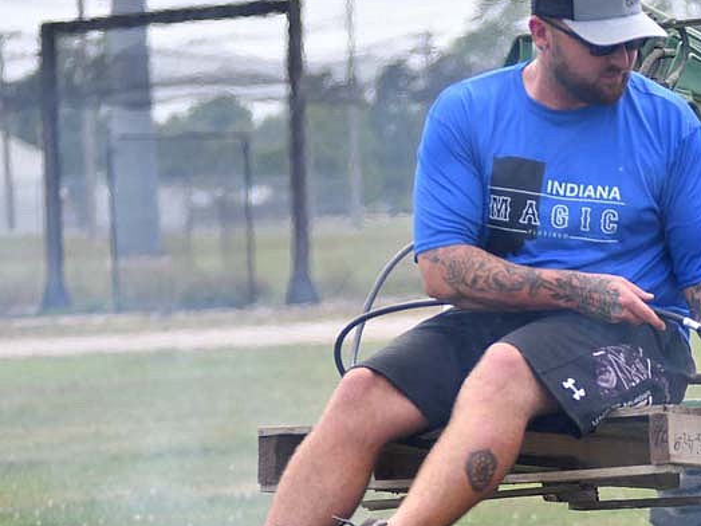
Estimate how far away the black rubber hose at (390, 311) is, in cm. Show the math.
Edge pixels: (337, 372), (438, 300)
Physical size ≈ 34.3 cm
Apparent size = √((438 - 337)² + (372 - 300)²) = 124 px
Focal length ≈ 3990 px
Depth = focal length × physical size / apparent size = 3990 × 34.3 / 124 = 1103.7 cm
